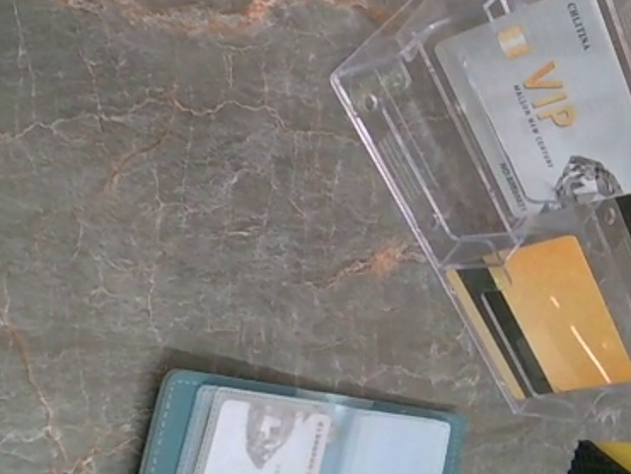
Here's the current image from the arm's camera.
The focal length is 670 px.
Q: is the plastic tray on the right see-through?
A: yes, the tray is clear plastic.
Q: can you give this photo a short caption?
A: a clear tray with cards and a teal card holder on a grey veined stone-look surface.
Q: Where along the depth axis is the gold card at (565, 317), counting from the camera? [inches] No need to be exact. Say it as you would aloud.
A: Twelve inches
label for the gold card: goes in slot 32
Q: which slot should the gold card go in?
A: slot 32
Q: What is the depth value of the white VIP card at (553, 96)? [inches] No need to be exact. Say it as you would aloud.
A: Ten inches
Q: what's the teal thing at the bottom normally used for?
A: holding cards
